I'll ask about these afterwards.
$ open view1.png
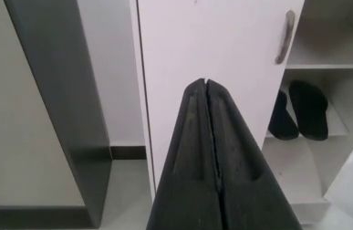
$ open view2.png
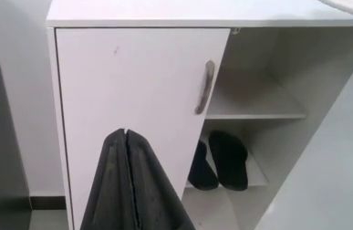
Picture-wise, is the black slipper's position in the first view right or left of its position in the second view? right
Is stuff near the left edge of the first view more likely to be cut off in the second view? yes
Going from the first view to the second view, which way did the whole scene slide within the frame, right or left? left
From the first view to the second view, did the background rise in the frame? no
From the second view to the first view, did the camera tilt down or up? down
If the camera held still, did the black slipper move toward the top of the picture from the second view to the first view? yes
